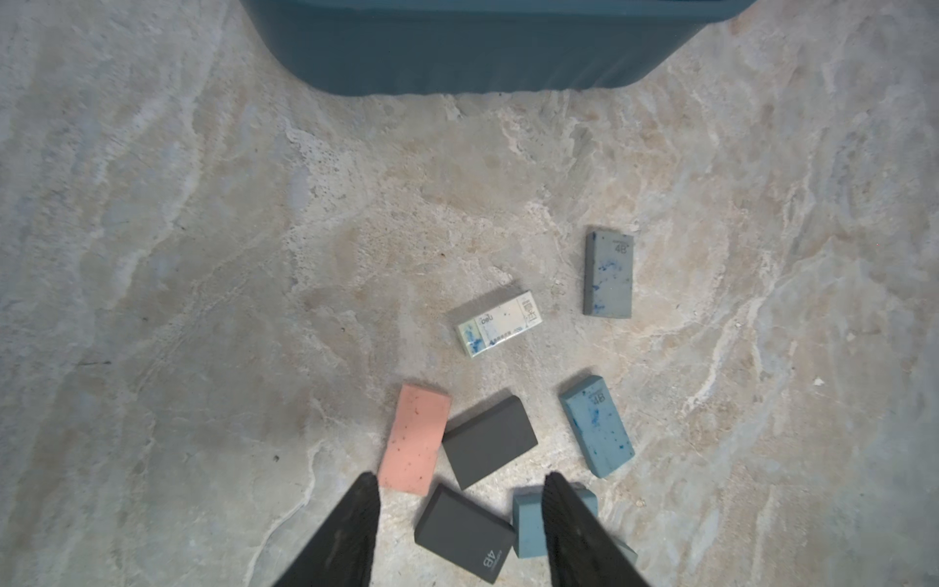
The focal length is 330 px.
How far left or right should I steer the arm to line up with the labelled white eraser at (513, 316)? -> right by 1.0 in
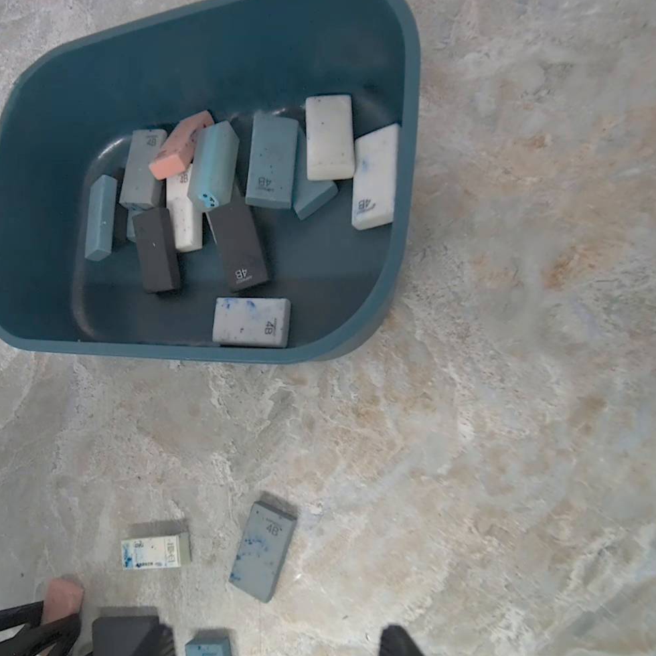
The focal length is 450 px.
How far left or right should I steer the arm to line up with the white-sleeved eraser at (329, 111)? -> right by 0.9 in
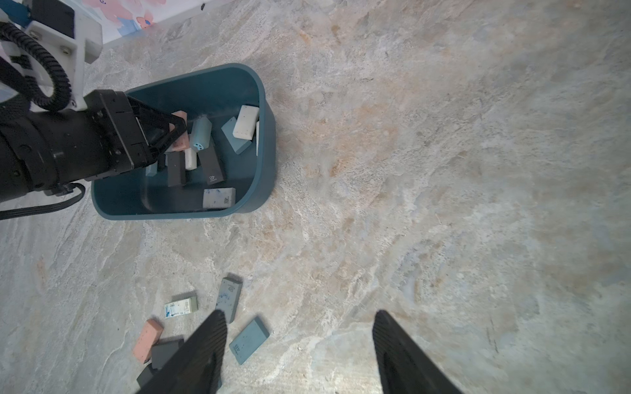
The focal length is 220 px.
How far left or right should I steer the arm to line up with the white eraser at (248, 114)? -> left by 2.8 in
